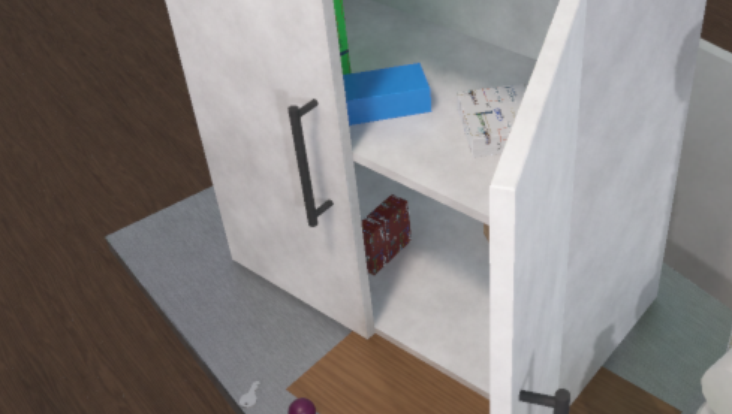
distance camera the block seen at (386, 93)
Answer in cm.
approximately 99.5cm
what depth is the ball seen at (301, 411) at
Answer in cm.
approximately 104.8cm
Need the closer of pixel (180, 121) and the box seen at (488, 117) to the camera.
the box seen at (488, 117)
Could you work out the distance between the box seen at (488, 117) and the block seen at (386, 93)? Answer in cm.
approximately 11.4cm
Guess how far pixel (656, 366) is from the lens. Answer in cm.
approximately 107.9cm
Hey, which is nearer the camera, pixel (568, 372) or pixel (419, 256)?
pixel (568, 372)
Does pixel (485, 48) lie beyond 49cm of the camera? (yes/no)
yes
